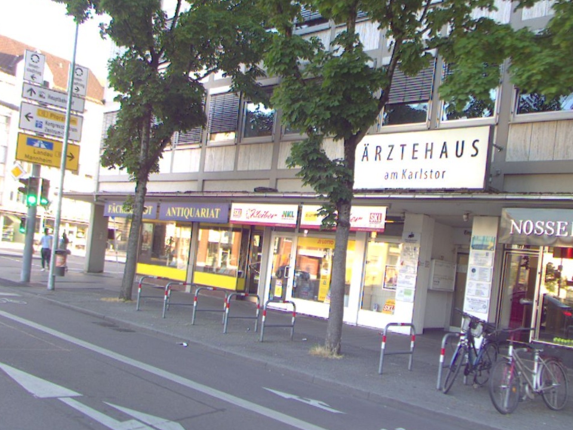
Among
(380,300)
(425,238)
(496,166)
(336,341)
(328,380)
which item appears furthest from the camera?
(380,300)

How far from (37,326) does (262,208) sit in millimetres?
7124

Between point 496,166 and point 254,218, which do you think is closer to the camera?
point 496,166

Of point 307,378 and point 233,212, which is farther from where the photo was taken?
point 233,212

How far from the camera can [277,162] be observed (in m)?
18.3

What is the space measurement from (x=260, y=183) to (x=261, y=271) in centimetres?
457

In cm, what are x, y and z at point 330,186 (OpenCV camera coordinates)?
(77, -47, 1045)

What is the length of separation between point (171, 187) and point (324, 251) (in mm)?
7855

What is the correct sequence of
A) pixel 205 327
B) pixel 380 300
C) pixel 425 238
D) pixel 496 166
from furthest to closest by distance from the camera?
pixel 380 300, pixel 425 238, pixel 496 166, pixel 205 327

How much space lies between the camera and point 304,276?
62.0ft

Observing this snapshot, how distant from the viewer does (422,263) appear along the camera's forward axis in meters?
14.5

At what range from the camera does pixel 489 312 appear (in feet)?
42.6

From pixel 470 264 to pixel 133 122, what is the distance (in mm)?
9823

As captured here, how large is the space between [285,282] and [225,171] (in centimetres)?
425

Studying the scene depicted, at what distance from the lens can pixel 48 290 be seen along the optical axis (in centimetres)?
1729

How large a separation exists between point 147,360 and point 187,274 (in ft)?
39.9

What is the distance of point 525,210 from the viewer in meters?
11.2

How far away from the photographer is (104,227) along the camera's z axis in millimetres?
25846

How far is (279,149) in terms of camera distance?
60.0 feet

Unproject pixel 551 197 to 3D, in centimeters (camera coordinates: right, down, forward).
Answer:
(477, -29, 1059)

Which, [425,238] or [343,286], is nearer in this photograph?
[343,286]

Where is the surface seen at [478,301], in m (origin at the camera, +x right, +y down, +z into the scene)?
(4.37, 1.88, 13.14)

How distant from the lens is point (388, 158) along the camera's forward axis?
1340 cm
